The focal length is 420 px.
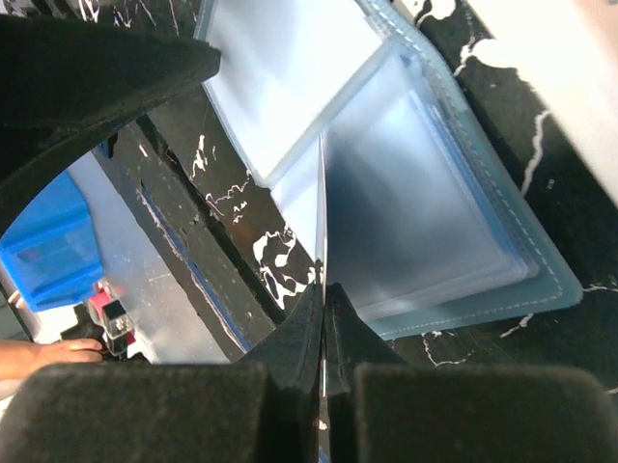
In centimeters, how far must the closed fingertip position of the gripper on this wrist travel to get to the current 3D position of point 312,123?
5.9

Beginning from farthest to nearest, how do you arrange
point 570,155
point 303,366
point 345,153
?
1. point 345,153
2. point 570,155
3. point 303,366

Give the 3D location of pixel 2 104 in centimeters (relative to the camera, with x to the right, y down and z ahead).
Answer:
(-9.7, -4.0, 13.7)

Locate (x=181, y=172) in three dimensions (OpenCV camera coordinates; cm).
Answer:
(-9.0, -4.2, 30.2)

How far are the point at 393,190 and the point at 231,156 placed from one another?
4.36 inches

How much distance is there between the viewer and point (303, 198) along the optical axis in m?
0.174

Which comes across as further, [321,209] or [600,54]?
[321,209]

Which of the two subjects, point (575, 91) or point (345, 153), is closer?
point (575, 91)

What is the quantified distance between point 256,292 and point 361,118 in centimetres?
17.5

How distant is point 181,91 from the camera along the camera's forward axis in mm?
162

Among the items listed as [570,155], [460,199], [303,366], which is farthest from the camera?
[460,199]

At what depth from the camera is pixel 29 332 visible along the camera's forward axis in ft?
6.297

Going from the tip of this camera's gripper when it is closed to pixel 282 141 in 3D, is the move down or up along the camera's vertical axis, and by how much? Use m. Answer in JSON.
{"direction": "up", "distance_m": 0.056}

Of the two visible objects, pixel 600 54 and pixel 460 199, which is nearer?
pixel 600 54

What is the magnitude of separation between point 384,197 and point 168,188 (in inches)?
8.86

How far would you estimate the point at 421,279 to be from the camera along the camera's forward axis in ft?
0.468

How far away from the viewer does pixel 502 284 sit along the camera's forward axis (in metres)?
0.121

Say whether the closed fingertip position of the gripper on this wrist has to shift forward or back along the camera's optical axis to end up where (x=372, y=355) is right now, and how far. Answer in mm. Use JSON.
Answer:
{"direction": "back", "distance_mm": 66}

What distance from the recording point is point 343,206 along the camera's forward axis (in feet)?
0.512

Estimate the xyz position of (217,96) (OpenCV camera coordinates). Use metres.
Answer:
(-0.041, -0.061, 0.192)

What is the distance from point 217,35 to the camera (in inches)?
6.82

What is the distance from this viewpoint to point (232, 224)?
254 mm

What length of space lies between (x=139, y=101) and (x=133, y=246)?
1.149 feet

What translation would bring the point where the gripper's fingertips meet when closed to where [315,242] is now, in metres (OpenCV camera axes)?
(-0.003, -0.016, 0.033)

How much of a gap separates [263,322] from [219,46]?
0.183 metres

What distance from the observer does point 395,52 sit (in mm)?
115

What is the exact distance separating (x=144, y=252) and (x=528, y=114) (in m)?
0.416
